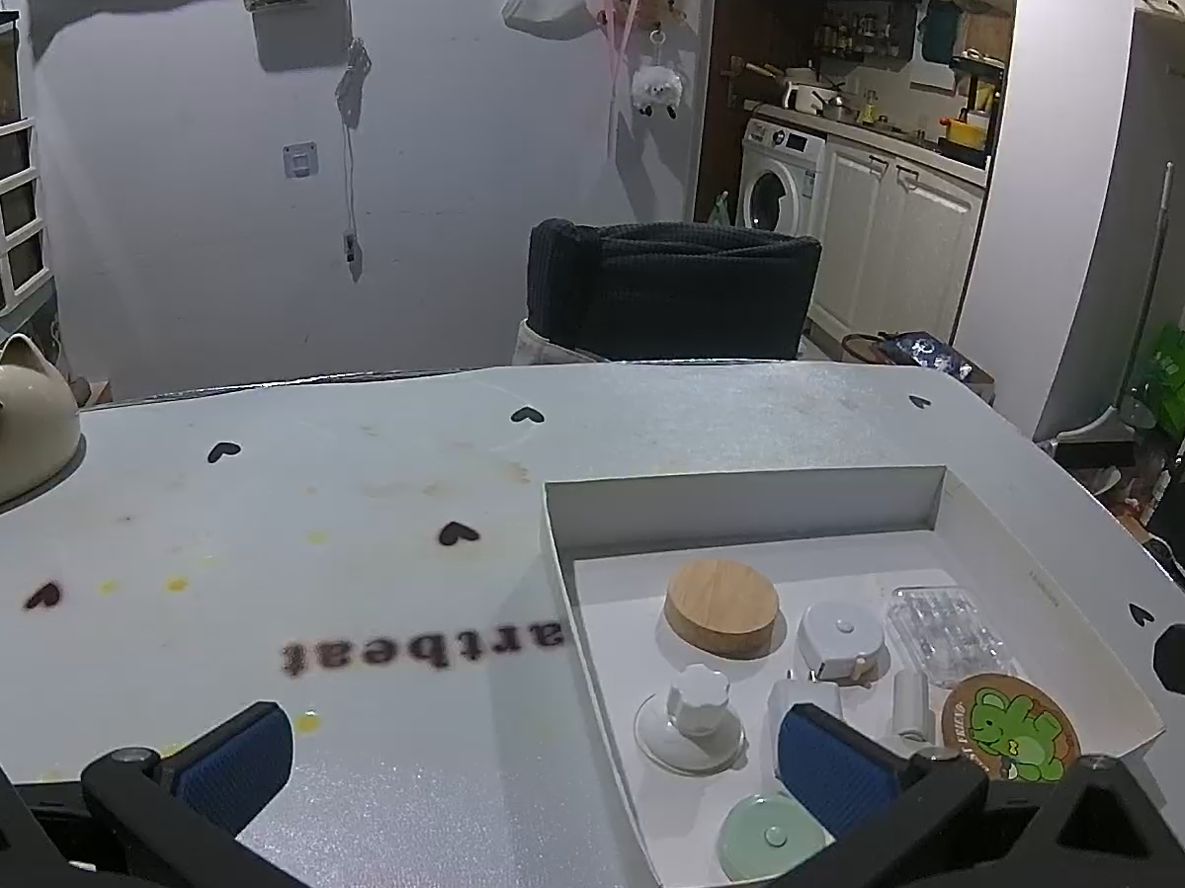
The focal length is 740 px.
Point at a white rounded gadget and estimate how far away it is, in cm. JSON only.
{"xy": [687, 729], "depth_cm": 33.8}
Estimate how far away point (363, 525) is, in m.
0.489
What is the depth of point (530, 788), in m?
0.333
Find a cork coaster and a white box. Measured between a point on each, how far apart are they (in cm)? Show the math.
Cork coaster: at (720, 608), depth ~ 40.8 cm
White box: at (824, 532), depth ~ 50.0 cm
Gap in the image plane ~ 11.1 cm
Depth gap = 50.0 - 40.8 = 9.2 cm
Total distance = sqrt(gap in the image plane**2 + depth gap**2) = sqrt(11.1**2 + 9.2**2) = 14.4 cm
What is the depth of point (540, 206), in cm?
114.9
